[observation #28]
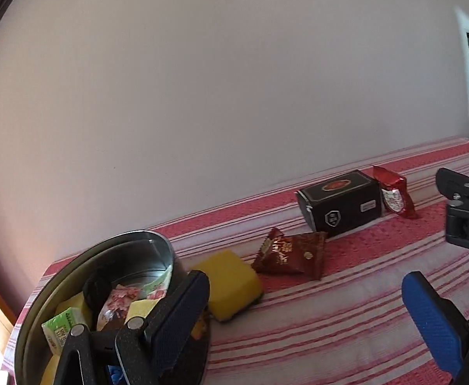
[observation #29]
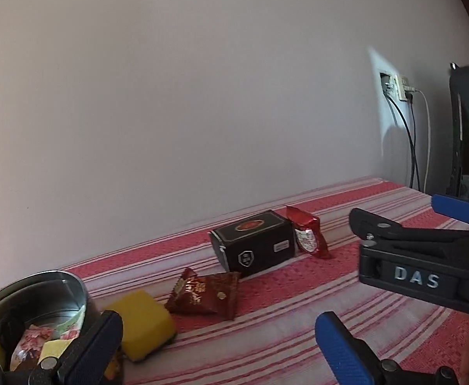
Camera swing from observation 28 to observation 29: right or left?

Right

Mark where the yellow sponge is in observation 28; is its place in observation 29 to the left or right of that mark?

Left

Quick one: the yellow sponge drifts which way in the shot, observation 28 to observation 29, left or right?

Left

